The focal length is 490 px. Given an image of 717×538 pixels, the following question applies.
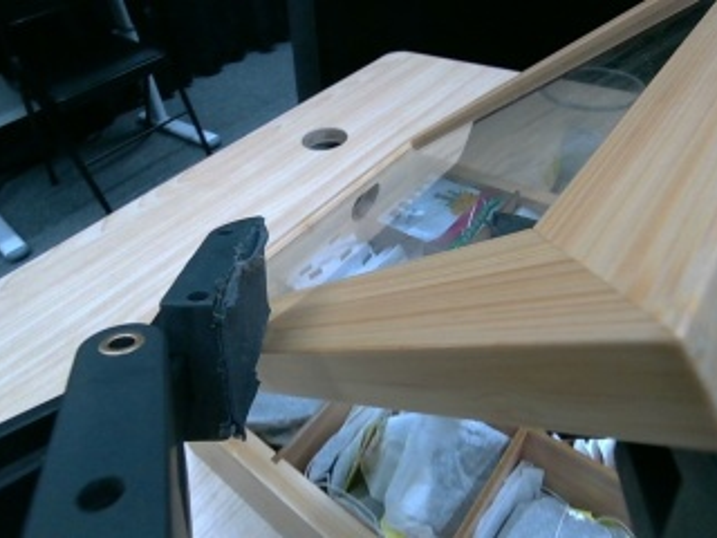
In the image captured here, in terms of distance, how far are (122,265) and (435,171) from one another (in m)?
0.263

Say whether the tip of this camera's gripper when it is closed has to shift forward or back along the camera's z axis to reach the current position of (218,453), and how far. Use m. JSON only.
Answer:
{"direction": "forward", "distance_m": 0.100}

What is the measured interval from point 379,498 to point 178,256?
0.918 ft

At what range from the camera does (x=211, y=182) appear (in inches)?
18.76

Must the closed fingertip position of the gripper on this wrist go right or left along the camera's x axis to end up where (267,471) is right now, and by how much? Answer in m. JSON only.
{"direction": "left", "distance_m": 0.041}

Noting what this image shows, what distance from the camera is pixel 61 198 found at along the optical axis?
171.9 centimetres

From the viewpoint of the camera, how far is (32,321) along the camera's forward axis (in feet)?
1.167

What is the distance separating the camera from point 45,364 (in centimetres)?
32.5

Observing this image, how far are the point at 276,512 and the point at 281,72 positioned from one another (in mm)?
2539

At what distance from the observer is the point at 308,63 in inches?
60.62

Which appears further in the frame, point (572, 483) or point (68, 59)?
point (68, 59)

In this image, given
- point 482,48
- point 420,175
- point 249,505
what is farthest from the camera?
point 482,48

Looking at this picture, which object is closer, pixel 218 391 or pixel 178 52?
pixel 218 391

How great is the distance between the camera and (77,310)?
36.0 cm

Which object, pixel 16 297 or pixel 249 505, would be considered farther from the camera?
pixel 16 297

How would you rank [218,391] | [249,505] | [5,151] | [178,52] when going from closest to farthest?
[218,391]
[249,505]
[5,151]
[178,52]

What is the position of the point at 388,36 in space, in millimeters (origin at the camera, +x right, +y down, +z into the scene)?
(81, -627, 1312)

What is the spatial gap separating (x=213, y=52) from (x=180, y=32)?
22.7 cm

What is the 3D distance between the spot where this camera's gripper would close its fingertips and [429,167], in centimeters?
23.3

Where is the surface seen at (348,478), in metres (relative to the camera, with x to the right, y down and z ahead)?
(-0.004, 0.082, 0.190)

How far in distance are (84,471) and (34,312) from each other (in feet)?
1.230

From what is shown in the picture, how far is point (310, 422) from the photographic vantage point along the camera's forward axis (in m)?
0.196

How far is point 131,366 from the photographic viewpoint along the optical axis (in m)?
0.072

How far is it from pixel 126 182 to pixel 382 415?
6.076ft

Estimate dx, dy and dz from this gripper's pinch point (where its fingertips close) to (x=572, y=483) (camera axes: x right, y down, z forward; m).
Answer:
(0.073, 0.078, 0.071)

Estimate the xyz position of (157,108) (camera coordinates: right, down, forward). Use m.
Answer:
(-0.846, -0.676, 2.025)

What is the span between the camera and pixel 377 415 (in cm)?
19.9
